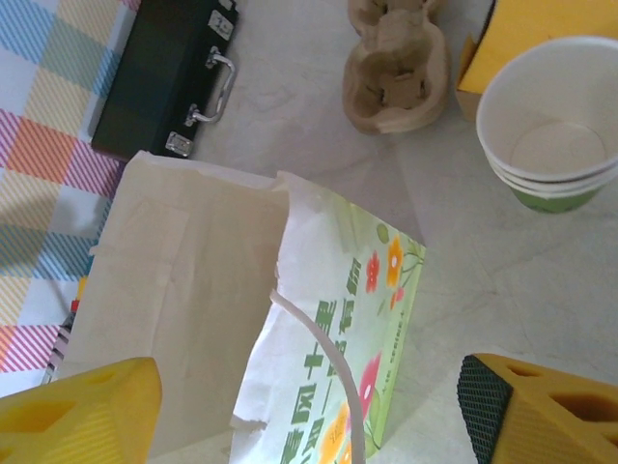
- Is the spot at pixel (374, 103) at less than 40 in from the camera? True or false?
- true
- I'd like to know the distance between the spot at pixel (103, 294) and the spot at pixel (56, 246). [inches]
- About 22.0 in, straight-line.
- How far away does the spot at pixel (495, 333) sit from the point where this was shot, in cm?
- 33.9 cm or so.
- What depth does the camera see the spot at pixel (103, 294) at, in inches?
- That's 9.3 in.
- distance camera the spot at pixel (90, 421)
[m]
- Maybe 0.065 m.
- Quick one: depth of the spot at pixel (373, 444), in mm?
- That's 362 mm.
